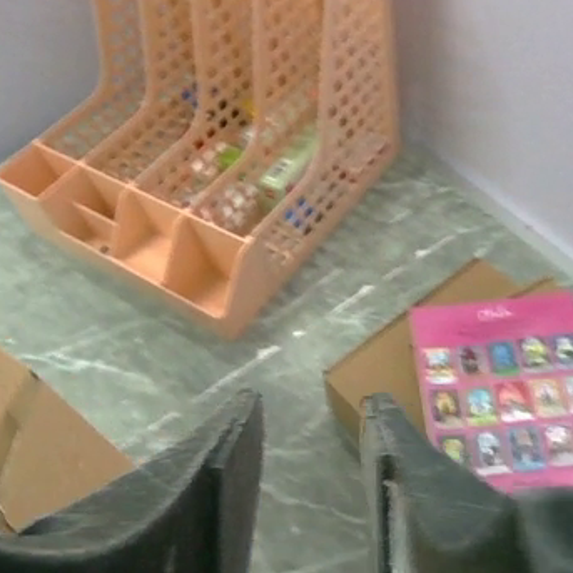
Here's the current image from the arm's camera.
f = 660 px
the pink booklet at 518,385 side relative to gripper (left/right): right
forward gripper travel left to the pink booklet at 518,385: 7.2 inches
